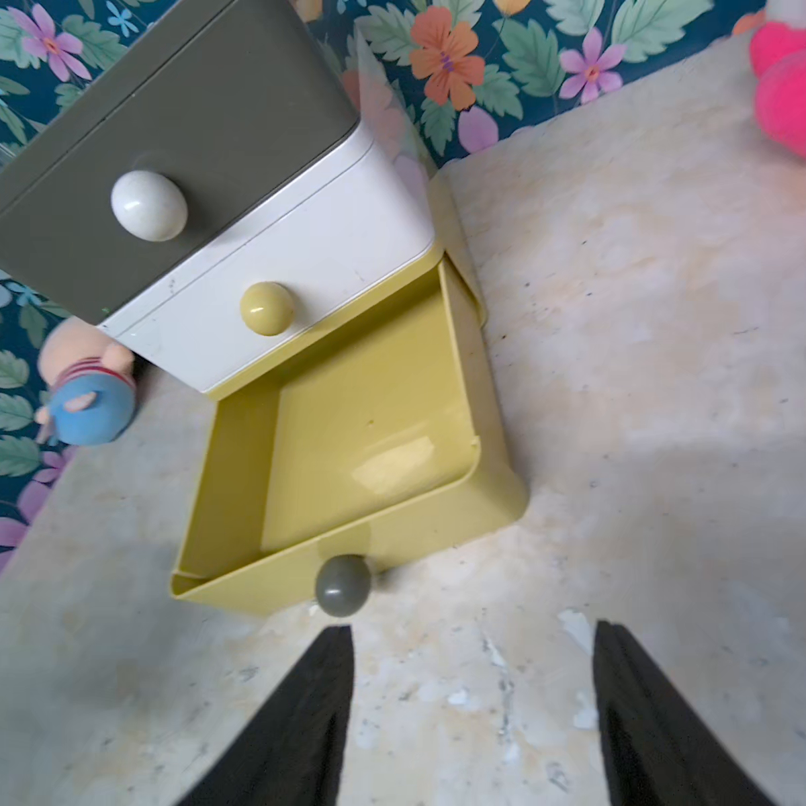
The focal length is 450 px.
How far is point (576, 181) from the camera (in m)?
0.360
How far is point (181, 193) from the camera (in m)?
0.216
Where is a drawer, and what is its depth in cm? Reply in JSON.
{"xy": [221, 107], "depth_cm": 19.4}
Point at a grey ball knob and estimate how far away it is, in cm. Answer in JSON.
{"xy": [342, 586], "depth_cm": 22.3}
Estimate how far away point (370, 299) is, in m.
0.280
